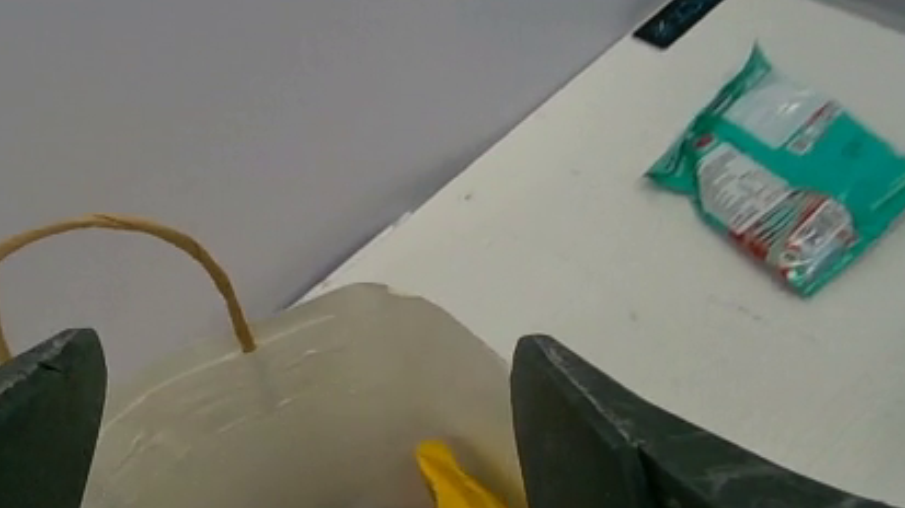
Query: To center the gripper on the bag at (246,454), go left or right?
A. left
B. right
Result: A
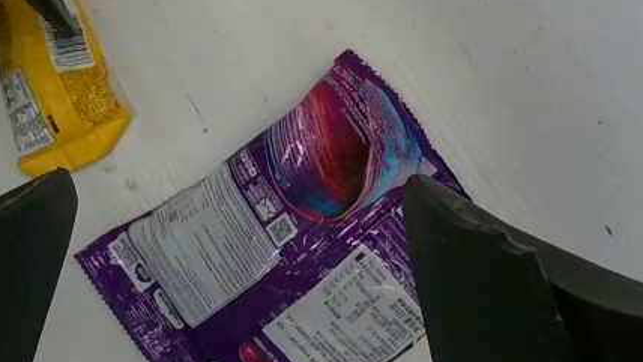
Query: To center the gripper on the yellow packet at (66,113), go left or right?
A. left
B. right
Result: A
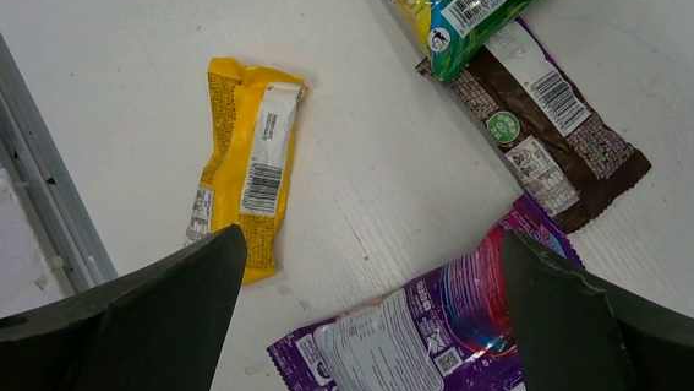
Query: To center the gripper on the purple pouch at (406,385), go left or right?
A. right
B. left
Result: A
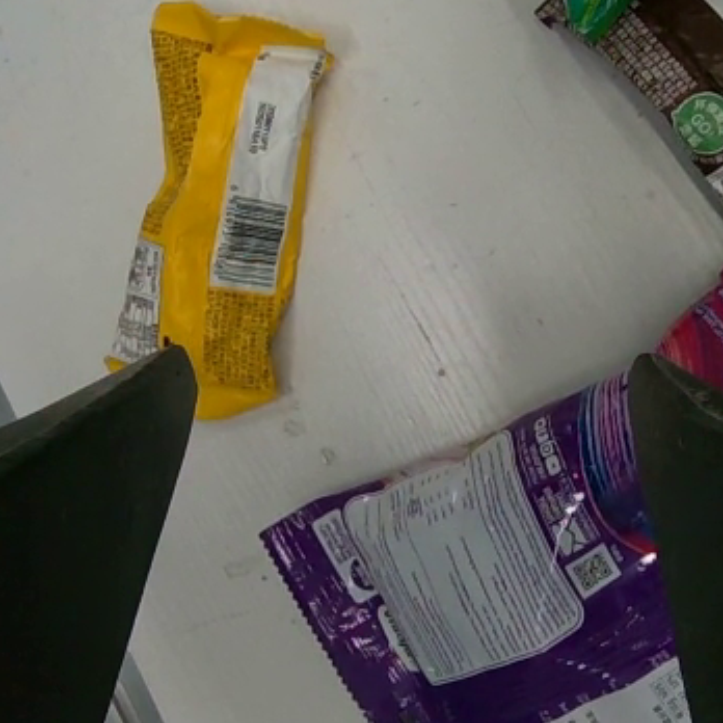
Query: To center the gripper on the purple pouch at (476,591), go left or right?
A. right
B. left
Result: A
